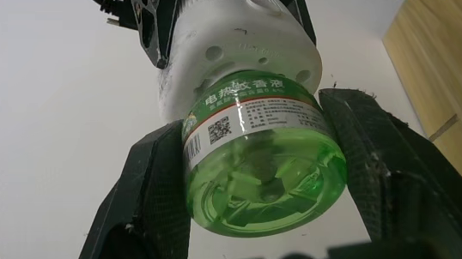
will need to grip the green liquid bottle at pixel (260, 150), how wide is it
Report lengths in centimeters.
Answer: Approx. 3.8cm.
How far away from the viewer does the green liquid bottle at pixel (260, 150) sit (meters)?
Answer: Approx. 0.077m.
